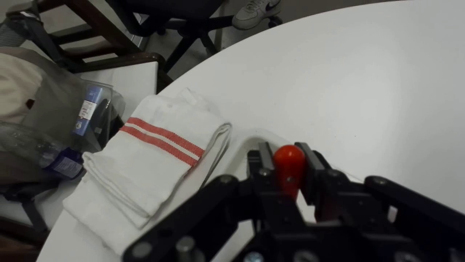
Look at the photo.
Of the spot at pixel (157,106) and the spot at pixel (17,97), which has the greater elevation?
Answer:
The spot at pixel (157,106).
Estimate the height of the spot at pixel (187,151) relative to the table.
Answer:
4.6 cm.
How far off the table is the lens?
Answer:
31.8 cm.
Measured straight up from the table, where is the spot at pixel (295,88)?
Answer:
0.0 cm.
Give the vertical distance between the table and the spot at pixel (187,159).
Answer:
4.8 cm.
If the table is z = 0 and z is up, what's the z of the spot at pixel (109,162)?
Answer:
4.7 cm.
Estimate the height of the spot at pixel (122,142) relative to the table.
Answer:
4.1 cm.
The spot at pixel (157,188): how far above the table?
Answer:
5.1 cm.
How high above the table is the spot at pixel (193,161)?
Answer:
4.8 cm.
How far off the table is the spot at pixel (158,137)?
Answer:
4.2 cm.
